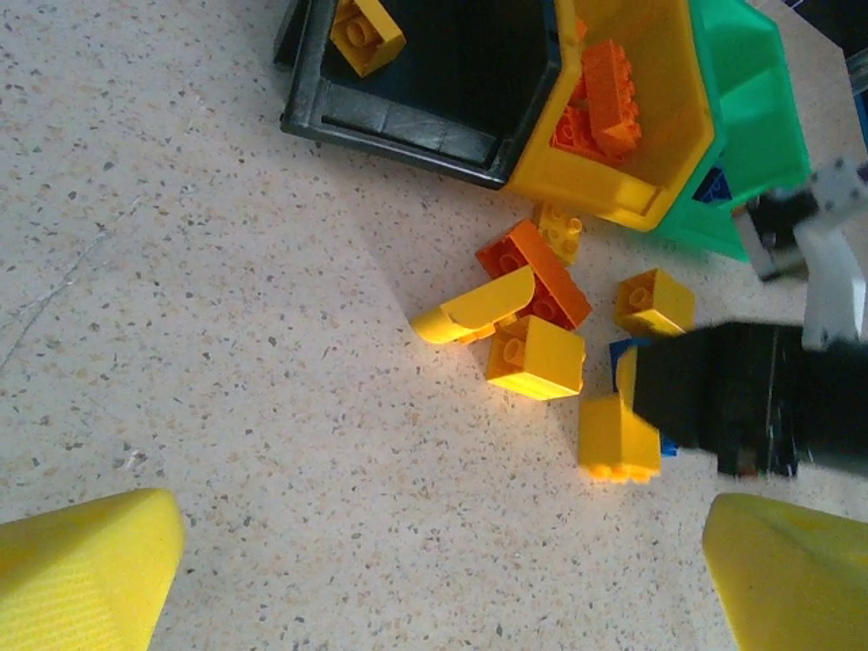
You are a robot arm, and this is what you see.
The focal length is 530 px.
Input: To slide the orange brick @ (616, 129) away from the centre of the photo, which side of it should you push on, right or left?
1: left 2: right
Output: 1
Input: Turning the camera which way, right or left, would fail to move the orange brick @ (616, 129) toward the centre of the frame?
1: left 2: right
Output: 1
